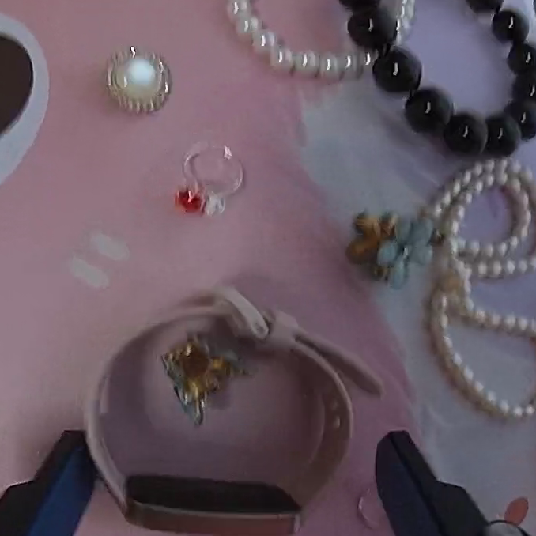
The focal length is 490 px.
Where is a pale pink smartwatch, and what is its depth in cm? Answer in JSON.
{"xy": [152, 499], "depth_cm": 11.2}
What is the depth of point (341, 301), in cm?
13.8
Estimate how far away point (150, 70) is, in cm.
12.6
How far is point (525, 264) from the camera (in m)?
0.149
